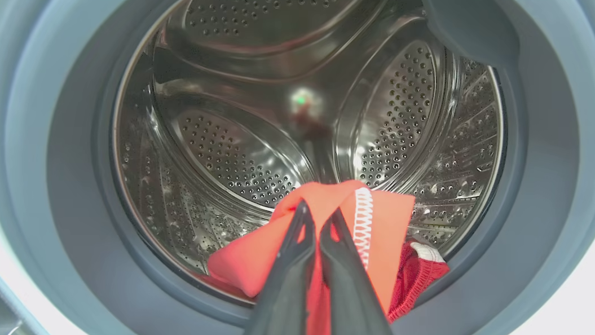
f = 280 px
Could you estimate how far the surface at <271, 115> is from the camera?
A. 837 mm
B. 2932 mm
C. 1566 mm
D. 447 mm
D

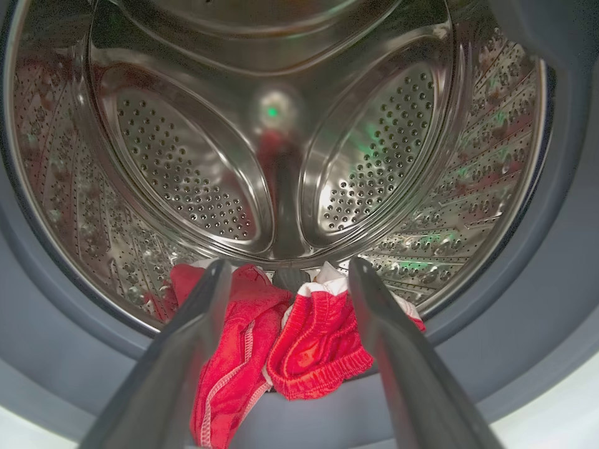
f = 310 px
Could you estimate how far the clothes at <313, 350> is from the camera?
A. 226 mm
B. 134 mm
A

